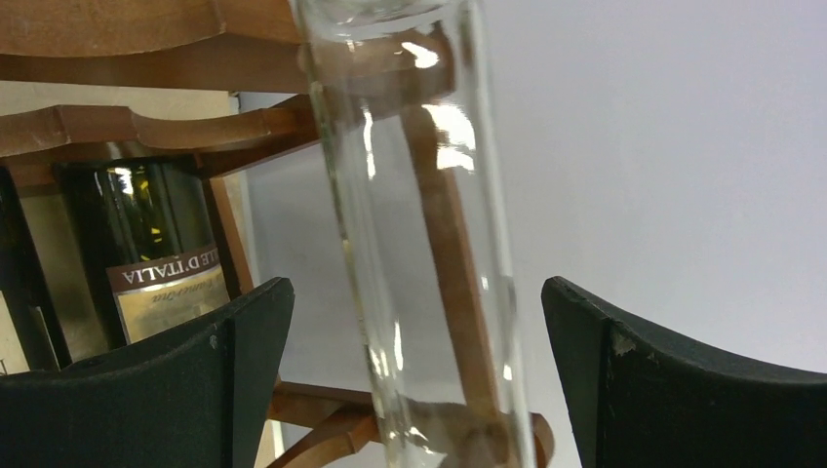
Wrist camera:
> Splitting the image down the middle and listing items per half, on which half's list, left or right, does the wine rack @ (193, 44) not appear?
right
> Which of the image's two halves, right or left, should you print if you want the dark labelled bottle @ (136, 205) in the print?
left
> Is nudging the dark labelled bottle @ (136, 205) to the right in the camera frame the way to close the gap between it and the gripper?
yes
